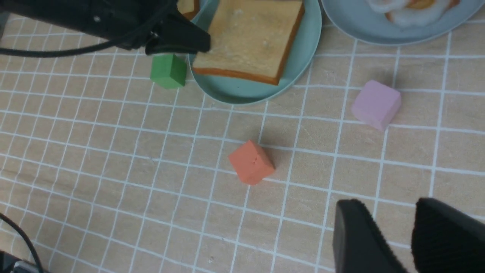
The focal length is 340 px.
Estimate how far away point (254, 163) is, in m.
0.383
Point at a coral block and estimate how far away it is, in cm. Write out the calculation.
Position in the image: (251, 162)
Edge pixels: (240, 146), (262, 179)
Size in the image = sqrt((262 - 240)^2 + (179 - 146)^2) = 40 px
Actual size ≈ 4.7 cm
Depth = focal length * actual size / size in the image = 340 * 4.7 / 40 = 40.0 cm
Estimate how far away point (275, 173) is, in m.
0.406
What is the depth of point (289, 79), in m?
0.425
